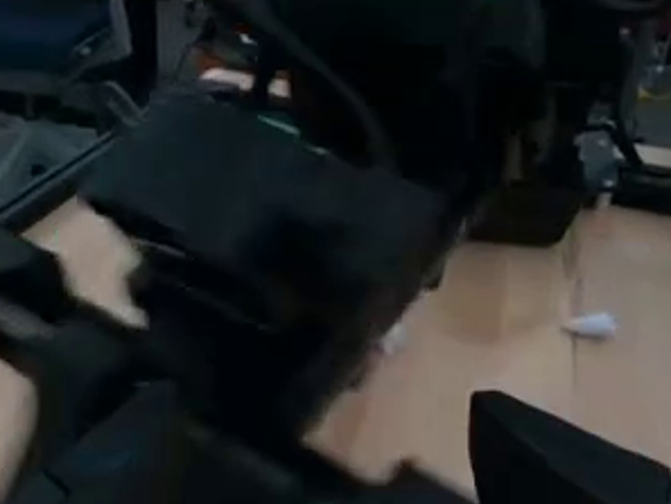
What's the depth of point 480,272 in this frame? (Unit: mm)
Close to 541 millimetres.

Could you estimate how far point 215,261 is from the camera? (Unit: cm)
Depth: 14.8 centimetres.

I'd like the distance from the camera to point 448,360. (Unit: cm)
Roughly 44.4 centimetres.

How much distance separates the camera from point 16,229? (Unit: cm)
Looks like 51.4 centimetres.

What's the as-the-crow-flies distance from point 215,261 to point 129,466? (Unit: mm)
Roughly 78 millimetres in a straight line.

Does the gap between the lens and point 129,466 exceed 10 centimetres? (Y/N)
N.

